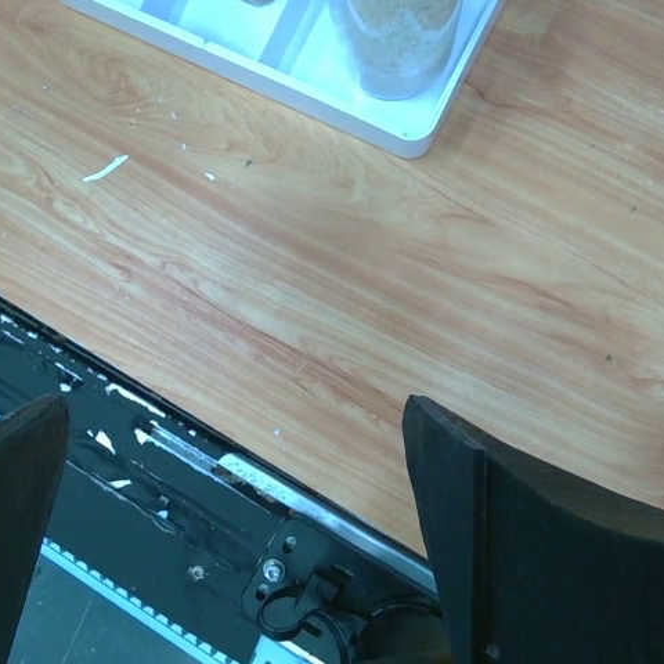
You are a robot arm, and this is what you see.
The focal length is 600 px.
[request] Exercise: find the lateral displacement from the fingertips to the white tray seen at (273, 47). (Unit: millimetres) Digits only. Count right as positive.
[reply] 14
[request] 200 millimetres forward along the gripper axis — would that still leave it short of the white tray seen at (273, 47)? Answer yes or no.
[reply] Yes.
